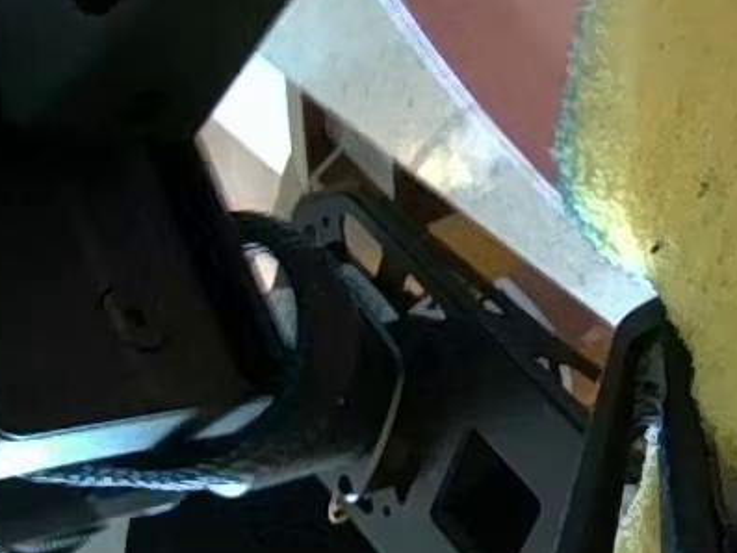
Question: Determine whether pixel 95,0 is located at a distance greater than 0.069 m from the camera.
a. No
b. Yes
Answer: b. Yes

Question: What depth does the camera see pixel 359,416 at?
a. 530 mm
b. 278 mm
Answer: a. 530 mm

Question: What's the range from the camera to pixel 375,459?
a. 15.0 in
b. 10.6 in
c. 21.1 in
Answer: c. 21.1 in

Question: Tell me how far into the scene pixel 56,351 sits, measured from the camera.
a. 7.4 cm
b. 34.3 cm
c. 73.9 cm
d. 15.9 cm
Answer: d. 15.9 cm

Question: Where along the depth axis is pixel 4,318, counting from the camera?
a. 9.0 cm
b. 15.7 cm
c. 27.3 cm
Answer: b. 15.7 cm

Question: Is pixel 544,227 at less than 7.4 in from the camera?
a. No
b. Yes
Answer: a. No

